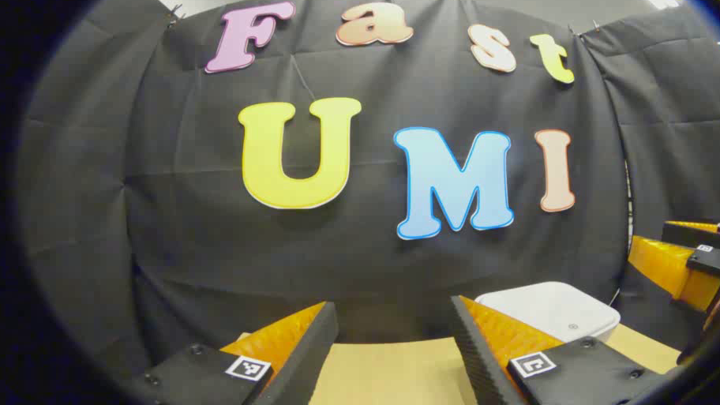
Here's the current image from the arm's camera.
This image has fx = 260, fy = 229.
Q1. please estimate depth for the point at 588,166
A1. about 64.3 centimeters

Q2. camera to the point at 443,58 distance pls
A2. about 66.2 centimeters

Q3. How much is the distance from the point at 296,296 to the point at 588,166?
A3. about 113.8 centimeters

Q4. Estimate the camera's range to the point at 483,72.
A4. about 65.8 centimeters

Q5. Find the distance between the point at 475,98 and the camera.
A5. about 66.4 centimeters

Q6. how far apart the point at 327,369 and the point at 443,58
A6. about 110.6 centimeters

